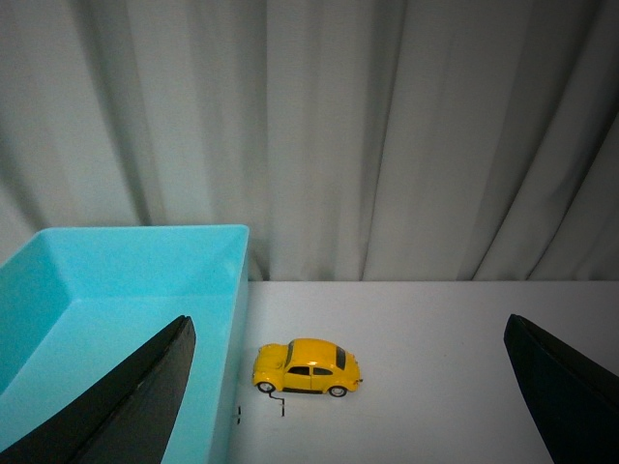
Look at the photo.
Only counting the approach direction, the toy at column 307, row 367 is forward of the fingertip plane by 17.5 cm.
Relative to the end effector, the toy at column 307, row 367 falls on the left.
